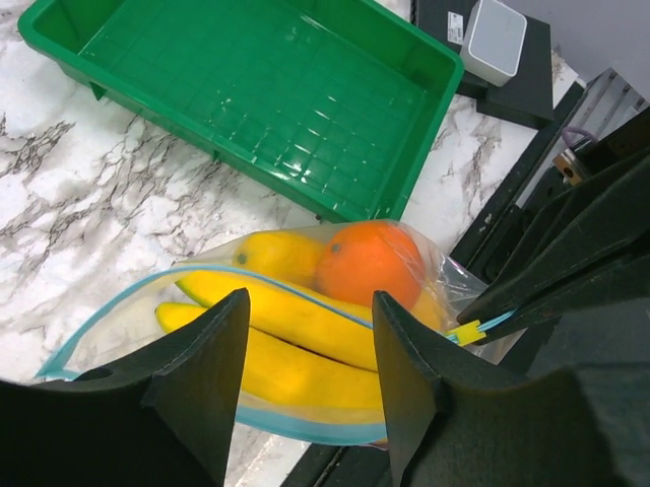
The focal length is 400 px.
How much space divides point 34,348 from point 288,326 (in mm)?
249

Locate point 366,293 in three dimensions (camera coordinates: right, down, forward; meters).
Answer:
(0.023, 0.028, 0.248)

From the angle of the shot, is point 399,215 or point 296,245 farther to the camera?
point 399,215

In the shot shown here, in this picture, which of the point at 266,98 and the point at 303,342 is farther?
the point at 266,98

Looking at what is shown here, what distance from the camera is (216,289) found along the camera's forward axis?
0.796 feet

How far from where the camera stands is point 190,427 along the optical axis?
0.272 ft

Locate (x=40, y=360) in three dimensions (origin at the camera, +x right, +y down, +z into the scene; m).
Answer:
(-0.243, 0.095, 0.332)

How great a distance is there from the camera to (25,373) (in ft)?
1.073

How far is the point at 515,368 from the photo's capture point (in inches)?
17.54

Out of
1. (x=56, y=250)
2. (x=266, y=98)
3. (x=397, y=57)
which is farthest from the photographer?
(x=397, y=57)

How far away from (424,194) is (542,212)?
27.1cm

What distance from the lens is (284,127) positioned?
1.435ft

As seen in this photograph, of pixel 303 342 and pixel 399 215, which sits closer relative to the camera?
pixel 303 342

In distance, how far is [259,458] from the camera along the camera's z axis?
14.16 inches

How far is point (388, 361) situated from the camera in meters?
0.109

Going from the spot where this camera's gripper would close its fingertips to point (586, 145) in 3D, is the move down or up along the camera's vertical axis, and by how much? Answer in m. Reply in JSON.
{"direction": "up", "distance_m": 0.068}

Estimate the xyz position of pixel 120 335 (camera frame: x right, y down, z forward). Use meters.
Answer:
(-0.185, 0.077, 0.352)

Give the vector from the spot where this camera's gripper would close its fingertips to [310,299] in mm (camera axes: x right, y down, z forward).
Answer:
(-4, 12, 90)

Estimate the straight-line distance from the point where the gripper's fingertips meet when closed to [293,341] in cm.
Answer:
9.4

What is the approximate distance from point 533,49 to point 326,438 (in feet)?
1.897

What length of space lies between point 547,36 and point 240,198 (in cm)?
49.0

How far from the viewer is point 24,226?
35.1cm

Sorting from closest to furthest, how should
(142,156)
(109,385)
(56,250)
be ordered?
(109,385) < (56,250) < (142,156)

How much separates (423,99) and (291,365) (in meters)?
0.391

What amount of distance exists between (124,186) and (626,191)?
0.390m

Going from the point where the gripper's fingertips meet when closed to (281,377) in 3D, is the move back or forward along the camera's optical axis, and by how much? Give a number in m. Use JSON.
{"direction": "forward", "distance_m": 0.074}

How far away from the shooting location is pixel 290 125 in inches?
17.33
